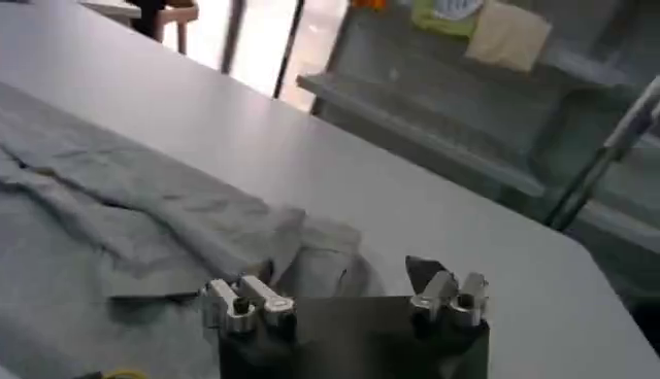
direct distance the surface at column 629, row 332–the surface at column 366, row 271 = 0.336 m
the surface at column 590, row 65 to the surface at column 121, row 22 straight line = 1.299 m
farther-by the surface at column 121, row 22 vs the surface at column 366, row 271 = 0.597 m
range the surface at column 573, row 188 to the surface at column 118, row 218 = 1.097 m
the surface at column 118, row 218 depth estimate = 0.268 m
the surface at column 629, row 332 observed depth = 0.398 m
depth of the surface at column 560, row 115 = 1.257 m
